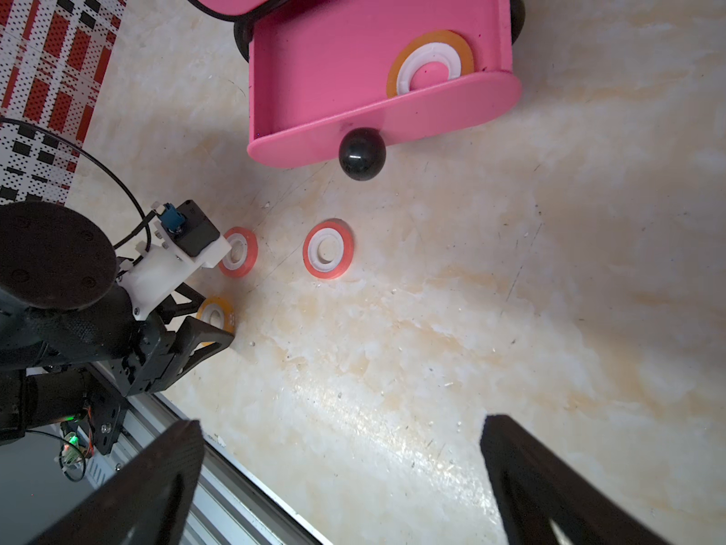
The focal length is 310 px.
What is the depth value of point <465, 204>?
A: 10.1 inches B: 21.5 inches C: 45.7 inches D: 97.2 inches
A
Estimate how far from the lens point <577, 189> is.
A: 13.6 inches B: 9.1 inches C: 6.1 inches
B
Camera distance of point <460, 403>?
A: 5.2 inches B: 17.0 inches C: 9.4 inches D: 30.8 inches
C
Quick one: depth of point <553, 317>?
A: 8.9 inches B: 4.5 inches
A
